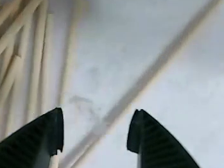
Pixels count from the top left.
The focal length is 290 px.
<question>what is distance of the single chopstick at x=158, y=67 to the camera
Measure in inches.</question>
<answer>7.7in</answer>
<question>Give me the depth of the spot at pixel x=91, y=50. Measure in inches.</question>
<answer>7.4in</answer>
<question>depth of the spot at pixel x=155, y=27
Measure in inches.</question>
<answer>7.6in</answer>
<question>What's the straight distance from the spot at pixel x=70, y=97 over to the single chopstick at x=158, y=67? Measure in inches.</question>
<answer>2.4in</answer>
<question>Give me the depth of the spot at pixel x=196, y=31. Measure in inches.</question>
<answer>7.8in</answer>
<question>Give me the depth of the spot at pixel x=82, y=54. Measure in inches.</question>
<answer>7.4in</answer>
